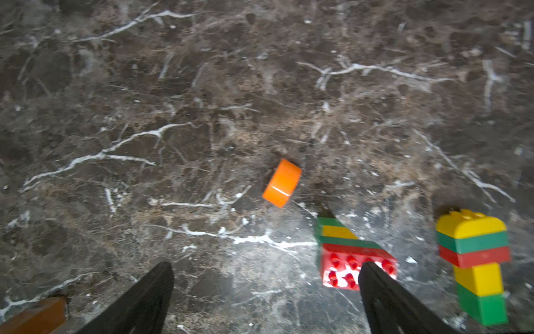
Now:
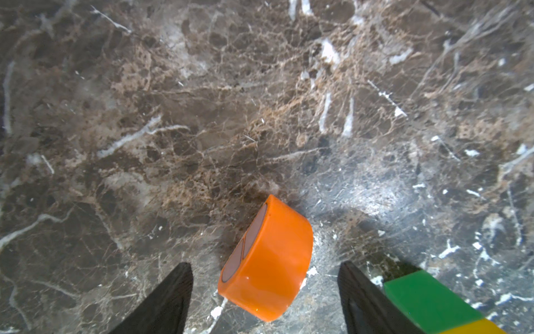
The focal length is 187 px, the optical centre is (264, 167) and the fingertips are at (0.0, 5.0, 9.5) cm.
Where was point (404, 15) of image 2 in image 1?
[361, 105]
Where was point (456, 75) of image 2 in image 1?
[376, 137]
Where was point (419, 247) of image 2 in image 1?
[338, 207]
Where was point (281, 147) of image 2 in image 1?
[293, 136]
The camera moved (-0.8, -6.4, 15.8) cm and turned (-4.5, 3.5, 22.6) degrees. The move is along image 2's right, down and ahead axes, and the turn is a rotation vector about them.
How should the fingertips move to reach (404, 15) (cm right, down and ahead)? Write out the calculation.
Same point in image 1: (361, 105)
Lens distortion: small
Without the rotation = (361, 105) rotated by (4.5, -3.5, -22.6) degrees = (316, 59)
Shift in x = 316 − 404 = -88 px
Pixels from centre = 316 − 264 = 52 px
Depth = (focal length × move right − pixels from centre × move ahead) / shift = (187 × (-0.8) − 52 × 15.8) / (-88) = (-149.6 − 821.6) / (-88) = -971.2 / (-88) = 11.0 cm
Right of the camera ≈ 8.3 cm
Down from the camera ≈ -8.4 cm
From the fingertips = (right, down, depth) − fingertips = (8.3, -8.4, 11.0) − (0.0, 5.0, 9.5) = (8.3, -13.4, 1.5) cm
Would the fingertips close on that exact spot? no
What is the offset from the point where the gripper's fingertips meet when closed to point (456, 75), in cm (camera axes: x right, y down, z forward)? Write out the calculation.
Same point in image 1: (376, 137)
Lens distortion: small
Without the rotation = (376, 137) rotated by (4.5, -3.5, -22.6) degrees = (341, 85)
Shift in x = 341 − 456 = -115 px
Pixels from centre = 341 − 264 = 77 px
Depth = (focal length × move right − pixels from centre × move ahead) / shift = (187 × (-0.8) − 77 × 15.8) / (-115) = (-149.6 − 1216.6) / (-115) = -1366.2 / (-115) = 11.9 cm
Right of the camera ≈ 12.3 cm
Down from the camera ≈ -5.5 cm
From the fingertips = (right, down, depth) − fingertips = (12.3, -5.5, 11.9) − (0.0, 5.0, 9.5) = (12.3, -10.5, 2.4) cm
Would the fingertips close on that exact spot? no
